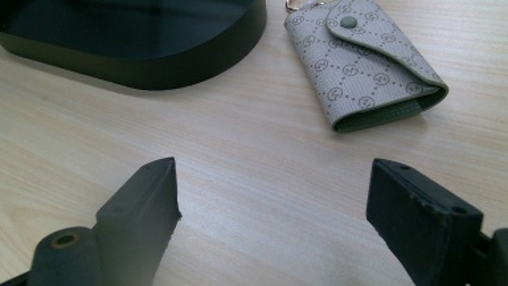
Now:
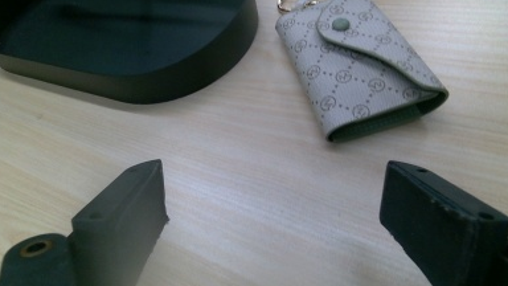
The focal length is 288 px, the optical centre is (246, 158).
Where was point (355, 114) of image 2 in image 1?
[360, 105]
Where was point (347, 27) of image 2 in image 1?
[354, 24]
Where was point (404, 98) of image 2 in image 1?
[407, 92]
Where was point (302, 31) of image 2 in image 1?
[311, 27]
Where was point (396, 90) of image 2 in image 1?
[399, 84]
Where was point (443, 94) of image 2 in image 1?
[444, 90]
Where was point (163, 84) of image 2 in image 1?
[173, 70]
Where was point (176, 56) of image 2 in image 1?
[185, 46]
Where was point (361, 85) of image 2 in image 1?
[367, 78]
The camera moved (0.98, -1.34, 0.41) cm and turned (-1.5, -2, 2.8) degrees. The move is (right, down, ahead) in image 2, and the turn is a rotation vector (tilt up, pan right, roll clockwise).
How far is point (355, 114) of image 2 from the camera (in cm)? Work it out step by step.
Match in image 1: (360, 105)
Lens distortion: small
Corrected for the turn = (360, 105) rotated by (1.5, 2, -2.8) degrees = (369, 90)
Parallax in y = 90 - 114 = -24 px
Pixels from centre = 90 - 158 = -68 px
Depth = (focal length * move down - pixels from centre * move ahead) / parallax = (288 * (-1.34) - (-68) * 0.41) / (-24) = (-385.92 - (-27.88)) / (-24) = -358.04 / (-24) = 14.9 cm
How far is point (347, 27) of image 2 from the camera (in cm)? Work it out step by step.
Match in image 1: (354, 24)
Lens distortion: small
Corrected for the turn = (354, 24) rotated by (1.5, 2, -2.8) degrees = (360, 7)
Parallax in y = 7 - 27 = -20 px
Pixels from centre = 7 - 158 = -151 px
Depth = (focal length * move down - pixels from centre * move ahead) / parallax = (288 * (-1.34) - (-151) * 0.41) / (-20) = (-385.92 - (-61.91)) / (-20) = -324.01 / (-20) = 16.2 cm
